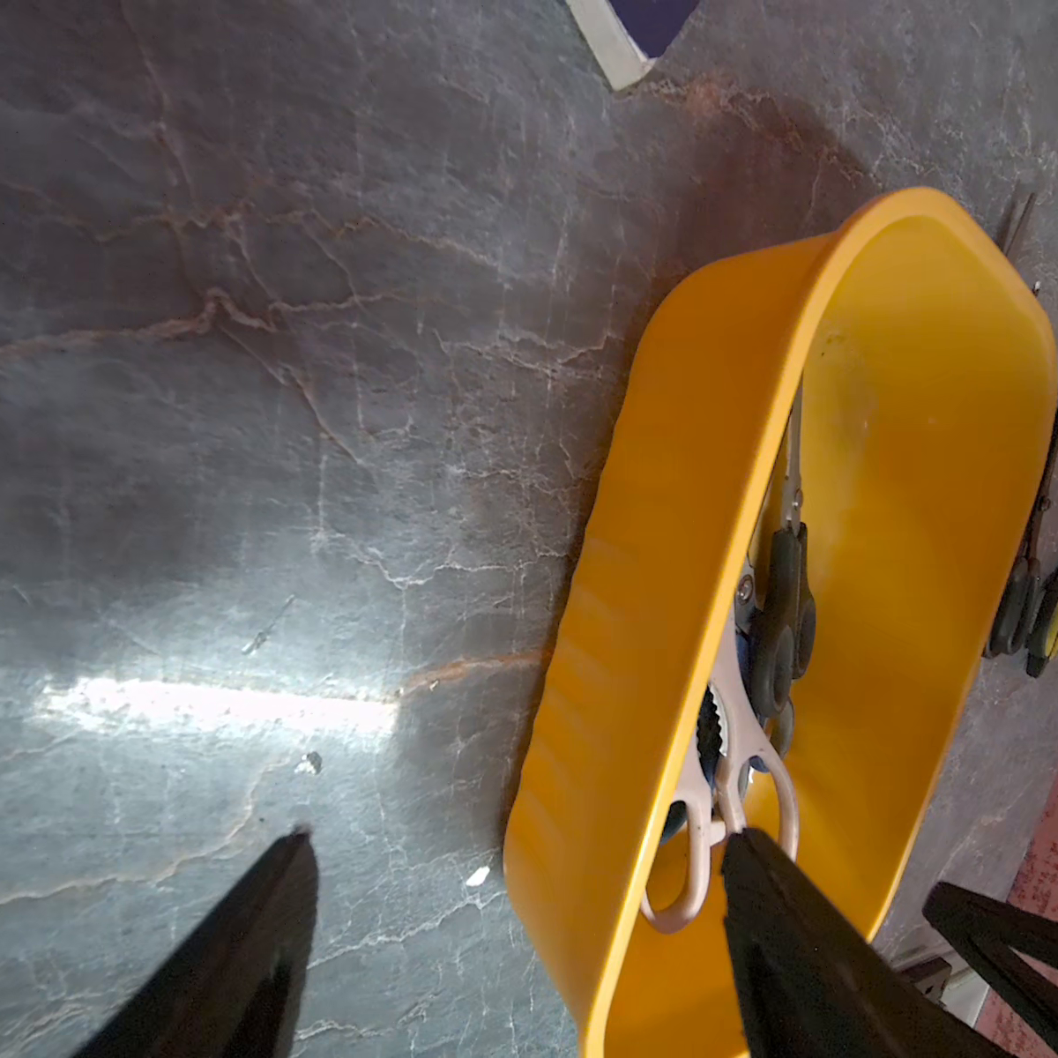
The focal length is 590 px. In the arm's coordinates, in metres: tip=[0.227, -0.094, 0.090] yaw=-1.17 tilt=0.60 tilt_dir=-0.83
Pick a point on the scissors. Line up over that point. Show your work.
Scissors: pixel (747, 758)
Spot straight below the gripper: (361, 652)
Offset right in the picture ≈ 0.148 m
Offset up in the picture ≈ -0.080 m
Picture right, in the arm's axes = (cos(yaw), sin(yaw)) = (cos(-1.17), sin(-1.17)) = (0.390, -0.921)
Picture up, in the arm's axes = (-sin(yaw), cos(yaw)) = (0.921, 0.390)
Move = offset right · picture right + offset up · picture up = 0.148 · (0.390, -0.921) + (-0.080) · (0.921, 0.390) = (-0.016, -0.168) m
Target = tip + move = (0.227, -0.094) + (-0.016, -0.168) = (0.211, -0.262) m
Distance to move = √((-0.016)² + (-0.168)²) = 0.169 m
Lined up already (within 0.02 m)? 0.169 ≥ 0.02, so no
